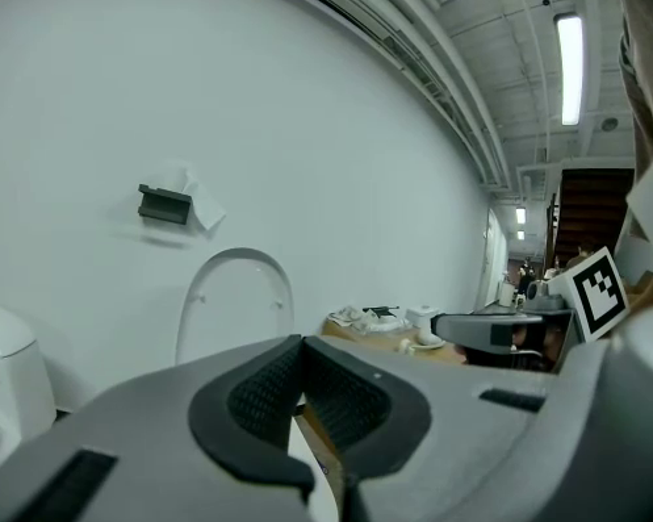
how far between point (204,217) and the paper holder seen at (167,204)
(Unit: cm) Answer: Just about 13.7 centimetres.
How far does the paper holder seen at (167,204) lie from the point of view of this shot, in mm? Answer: About 520 millimetres from the camera.
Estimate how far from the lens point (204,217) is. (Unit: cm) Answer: The depth is 61.9 centimetres.
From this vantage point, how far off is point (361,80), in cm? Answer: It's 103.8 centimetres away.
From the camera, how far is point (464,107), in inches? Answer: Roughly 55.3 inches.
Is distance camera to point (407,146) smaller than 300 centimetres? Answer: Yes
